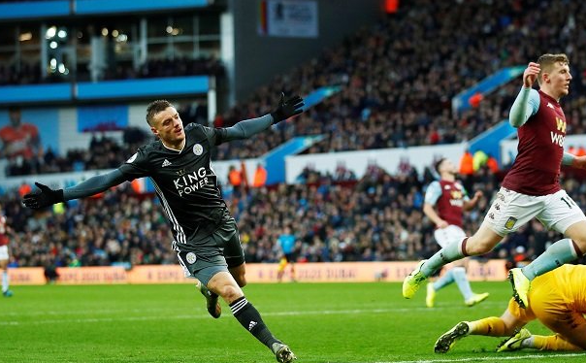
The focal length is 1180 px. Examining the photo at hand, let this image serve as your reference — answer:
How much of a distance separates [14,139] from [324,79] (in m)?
18.2

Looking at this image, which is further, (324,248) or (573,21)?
(573,21)

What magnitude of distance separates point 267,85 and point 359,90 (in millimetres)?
9176

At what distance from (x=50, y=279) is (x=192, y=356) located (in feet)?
101

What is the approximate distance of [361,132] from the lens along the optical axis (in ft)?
154

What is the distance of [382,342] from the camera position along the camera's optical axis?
13.2 meters

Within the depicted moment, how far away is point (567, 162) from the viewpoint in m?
12.0

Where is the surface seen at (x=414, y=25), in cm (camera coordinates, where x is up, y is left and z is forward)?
(745, -583, 5640)

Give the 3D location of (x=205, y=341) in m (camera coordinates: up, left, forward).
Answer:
(-1.90, 1.04, 14.02)

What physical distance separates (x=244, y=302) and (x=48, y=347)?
378cm

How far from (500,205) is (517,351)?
144 centimetres

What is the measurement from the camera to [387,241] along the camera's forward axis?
124 feet

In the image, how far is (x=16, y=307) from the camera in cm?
2364

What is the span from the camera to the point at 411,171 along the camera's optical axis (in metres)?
40.4

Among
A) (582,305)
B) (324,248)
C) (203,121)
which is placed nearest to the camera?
(582,305)

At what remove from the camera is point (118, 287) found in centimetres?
3556

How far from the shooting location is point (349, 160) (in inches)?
1776

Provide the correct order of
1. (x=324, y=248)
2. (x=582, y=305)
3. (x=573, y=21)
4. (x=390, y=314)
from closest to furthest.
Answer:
(x=582, y=305) → (x=390, y=314) → (x=324, y=248) → (x=573, y=21)

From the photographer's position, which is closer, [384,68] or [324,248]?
[324,248]

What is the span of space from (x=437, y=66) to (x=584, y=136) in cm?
1443

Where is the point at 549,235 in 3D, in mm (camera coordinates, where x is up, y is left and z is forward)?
(-1482, -7065, 32319)

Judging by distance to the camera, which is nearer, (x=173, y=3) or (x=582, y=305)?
(x=582, y=305)

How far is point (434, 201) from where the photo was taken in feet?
62.2
